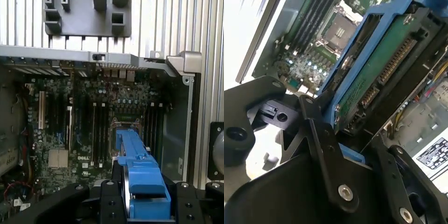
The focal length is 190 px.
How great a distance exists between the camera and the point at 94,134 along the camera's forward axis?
0.44 meters

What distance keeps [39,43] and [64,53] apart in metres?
0.20

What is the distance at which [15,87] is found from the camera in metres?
0.39

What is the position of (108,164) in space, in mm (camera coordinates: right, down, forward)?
(-8, 128, 447)

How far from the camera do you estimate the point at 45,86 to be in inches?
16.90

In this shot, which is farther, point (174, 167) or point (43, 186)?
point (43, 186)

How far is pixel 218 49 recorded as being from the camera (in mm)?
479

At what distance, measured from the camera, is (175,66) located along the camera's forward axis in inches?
11.69

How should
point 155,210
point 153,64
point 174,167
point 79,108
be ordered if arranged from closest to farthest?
point 155,210 → point 153,64 → point 174,167 → point 79,108

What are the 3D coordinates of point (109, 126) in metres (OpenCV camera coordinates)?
(-0.006, 0.035, 0.441)

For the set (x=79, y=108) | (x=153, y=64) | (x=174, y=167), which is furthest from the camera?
(x=79, y=108)

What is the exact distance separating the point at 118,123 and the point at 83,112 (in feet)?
0.28

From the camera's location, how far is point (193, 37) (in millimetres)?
478

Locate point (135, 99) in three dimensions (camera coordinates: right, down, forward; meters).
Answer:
(0.057, -0.030, 0.442)

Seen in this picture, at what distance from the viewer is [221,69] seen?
1.571ft

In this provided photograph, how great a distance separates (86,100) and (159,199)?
0.35 metres

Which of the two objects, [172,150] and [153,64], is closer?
[153,64]

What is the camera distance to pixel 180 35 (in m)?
0.48

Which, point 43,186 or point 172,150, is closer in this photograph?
point 172,150

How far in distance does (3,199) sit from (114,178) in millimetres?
355

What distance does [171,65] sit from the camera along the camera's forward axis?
11.88 inches

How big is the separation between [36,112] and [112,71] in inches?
7.76

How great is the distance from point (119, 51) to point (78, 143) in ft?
0.80
